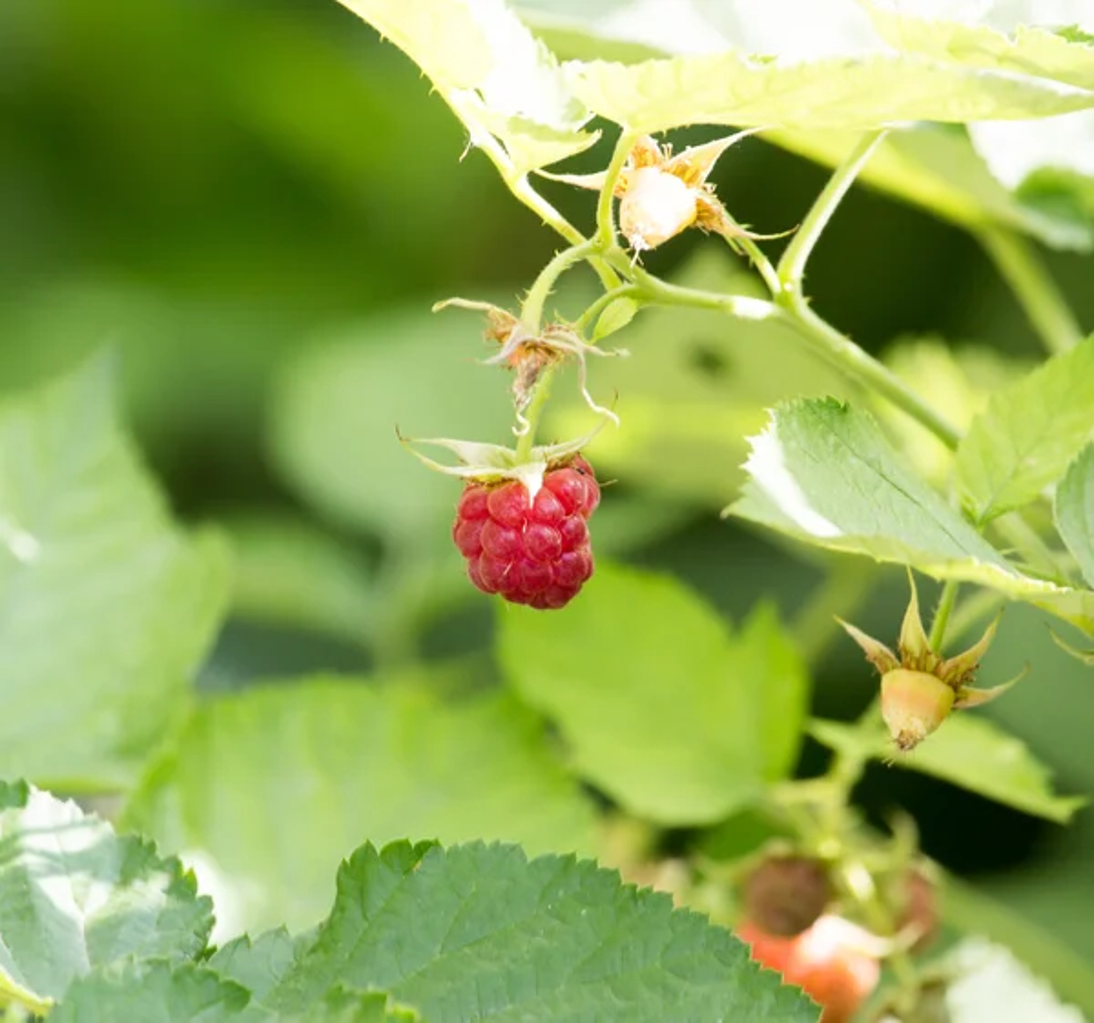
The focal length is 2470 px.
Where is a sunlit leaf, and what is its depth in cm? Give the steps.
Pixel: (347, 788)
Opposite edges: (124, 817), (558, 766)
Size in pixels = √((558 − 124)² + (817 − 766)²) = 437 px
Physical size ≈ 6.8 cm
Distance from the camera = focal length × physical size / size in pixels = 2470 × 6.8 / 437 = 38.4 cm
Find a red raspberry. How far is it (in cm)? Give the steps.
Pixel: (529, 537)
Opposite edges: (467, 571), (598, 496)
Size in pixels = √((598 − 467)² + (571 − 496)²) = 151 px
Physical size ≈ 1.9 cm
Distance from the camera = focal length × physical size / size in pixels = 2470 × 1.9 / 151 = 31.1 cm
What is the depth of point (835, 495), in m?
0.287
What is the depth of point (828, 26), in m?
0.368
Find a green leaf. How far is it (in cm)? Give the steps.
Pixel: (527, 947)
Opposite edges: (330, 919), (812, 1007)
Size in pixels = √((812 − 330)² + (1007 − 919)²) = 490 px
Physical size ≈ 6.1 cm
Distance from the camera = focal length × physical size / size in pixels = 2470 × 6.1 / 490 = 30.7 cm
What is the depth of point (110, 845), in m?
0.318
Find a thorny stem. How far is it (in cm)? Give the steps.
Pixel: (823, 214)
Opposite edges: (783, 290), (872, 132)
Size in pixels = √((872 − 783)² + (290 − 132)²) = 181 px
Physical size ≈ 2.4 cm
Distance from the camera = focal length × physical size / size in pixels = 2470 × 2.4 / 181 = 32.8 cm
